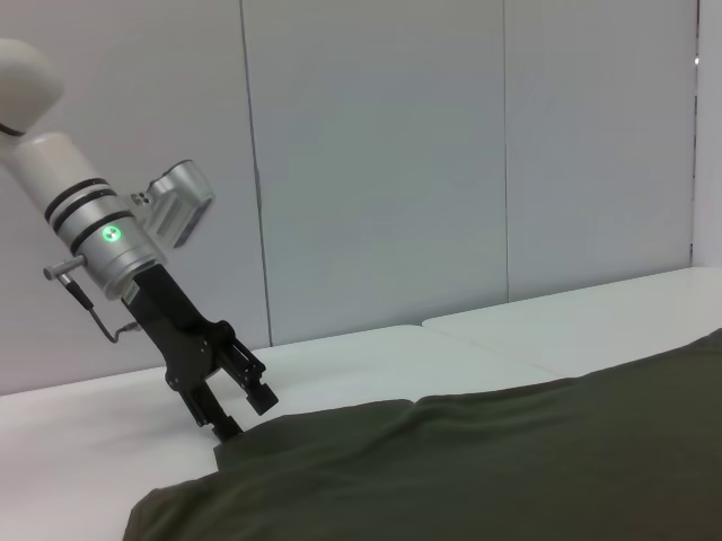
Can you tell how far point (482, 428) is from the camera?
A: 22.2 inches
B: 44.9 inches
Answer:
A: 22.2 inches
What distance separates point (503, 266) from the camera?
A: 41.7 inches
B: 19.7 inches
Answer:
A: 41.7 inches
camera to point (194, 484) distance pls
A: 19.5 inches
B: 33.8 inches
Answer:
A: 19.5 inches
which one closer to camera, point (597, 266) or point (263, 338)?
A: point (263, 338)
B: point (597, 266)
Answer:
A: point (263, 338)
